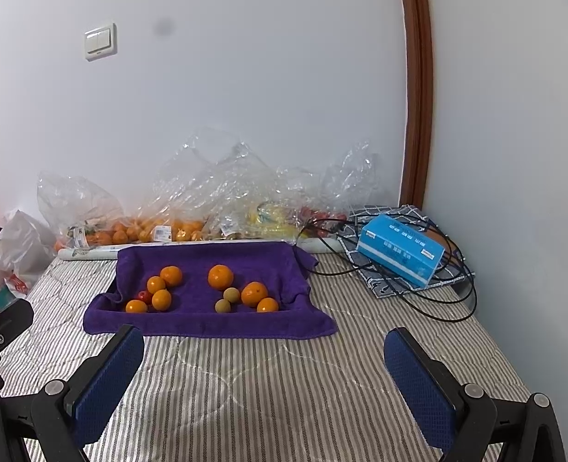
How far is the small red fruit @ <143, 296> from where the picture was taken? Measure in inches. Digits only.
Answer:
16.8
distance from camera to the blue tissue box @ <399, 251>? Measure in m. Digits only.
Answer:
0.476
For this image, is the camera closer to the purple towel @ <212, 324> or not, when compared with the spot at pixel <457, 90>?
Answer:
Yep
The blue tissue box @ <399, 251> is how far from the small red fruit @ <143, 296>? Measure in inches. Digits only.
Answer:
17.7
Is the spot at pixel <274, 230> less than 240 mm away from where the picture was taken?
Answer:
Nope
